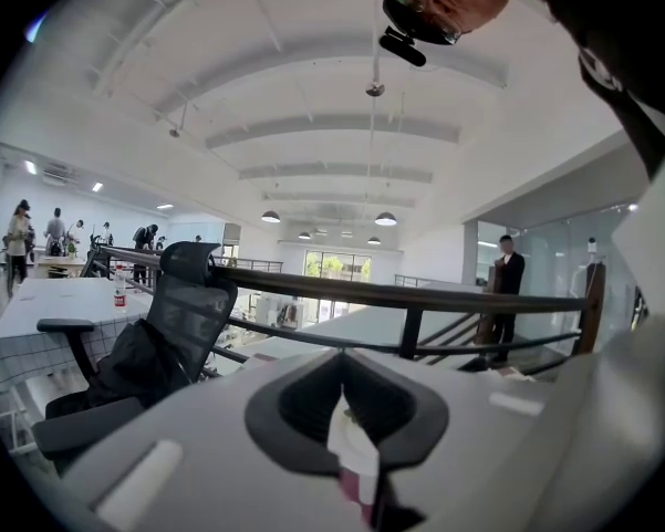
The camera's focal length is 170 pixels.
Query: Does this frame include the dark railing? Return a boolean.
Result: True
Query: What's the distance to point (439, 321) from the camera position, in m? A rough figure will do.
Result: 1.9
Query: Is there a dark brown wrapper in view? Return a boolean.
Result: False
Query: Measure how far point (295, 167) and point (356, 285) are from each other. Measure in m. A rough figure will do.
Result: 4.5
